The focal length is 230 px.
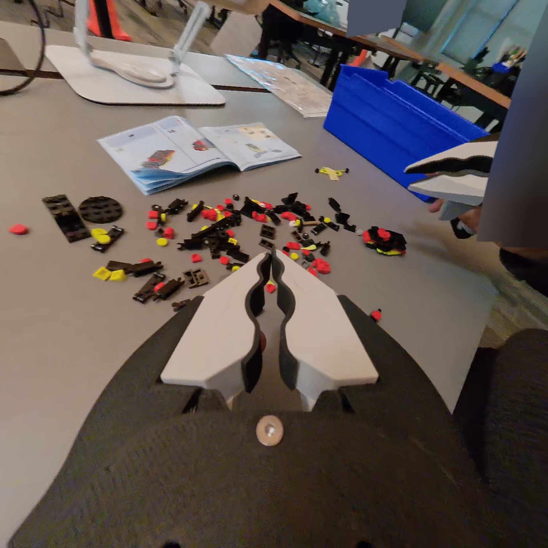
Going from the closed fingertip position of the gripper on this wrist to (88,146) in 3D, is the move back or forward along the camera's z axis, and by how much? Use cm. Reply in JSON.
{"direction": "forward", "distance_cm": 9.7}

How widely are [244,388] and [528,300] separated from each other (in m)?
2.570

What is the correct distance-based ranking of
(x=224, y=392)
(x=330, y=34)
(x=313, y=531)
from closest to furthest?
1. (x=313, y=531)
2. (x=224, y=392)
3. (x=330, y=34)

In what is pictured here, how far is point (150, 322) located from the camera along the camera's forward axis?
0.545 feet

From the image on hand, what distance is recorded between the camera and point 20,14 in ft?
6.164

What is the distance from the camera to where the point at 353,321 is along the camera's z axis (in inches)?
3.28

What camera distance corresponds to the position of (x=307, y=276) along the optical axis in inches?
4.24

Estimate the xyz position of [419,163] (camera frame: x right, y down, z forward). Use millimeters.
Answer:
(146, -111, 231)

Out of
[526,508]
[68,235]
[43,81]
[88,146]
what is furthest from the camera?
[43,81]

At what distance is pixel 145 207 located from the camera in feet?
0.741

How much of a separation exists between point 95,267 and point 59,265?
0.073 ft

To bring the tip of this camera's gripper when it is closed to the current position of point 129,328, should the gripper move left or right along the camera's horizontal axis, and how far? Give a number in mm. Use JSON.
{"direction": "left", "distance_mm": 100}

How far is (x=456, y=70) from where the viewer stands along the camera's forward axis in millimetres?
1219

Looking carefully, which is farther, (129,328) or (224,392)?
(129,328)

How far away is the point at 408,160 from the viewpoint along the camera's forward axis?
415 mm

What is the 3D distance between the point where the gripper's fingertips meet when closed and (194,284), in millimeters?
79

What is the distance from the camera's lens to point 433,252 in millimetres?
339

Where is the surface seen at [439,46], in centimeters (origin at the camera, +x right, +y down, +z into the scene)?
(351.2, -483.4, 488.2)

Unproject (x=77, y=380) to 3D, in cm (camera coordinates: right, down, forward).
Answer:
(-11.6, 6.3, 13.6)

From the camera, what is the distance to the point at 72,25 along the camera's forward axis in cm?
205.3

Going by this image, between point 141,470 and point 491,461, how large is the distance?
22.7cm

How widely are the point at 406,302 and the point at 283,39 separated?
2718mm

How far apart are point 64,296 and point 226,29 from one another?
9.419 feet

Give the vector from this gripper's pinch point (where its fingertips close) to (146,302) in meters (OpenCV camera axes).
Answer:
(-0.096, 0.036, 0.021)

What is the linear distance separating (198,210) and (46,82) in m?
0.282

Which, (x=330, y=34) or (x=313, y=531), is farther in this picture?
(x=330, y=34)

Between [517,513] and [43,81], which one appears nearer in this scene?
[517,513]
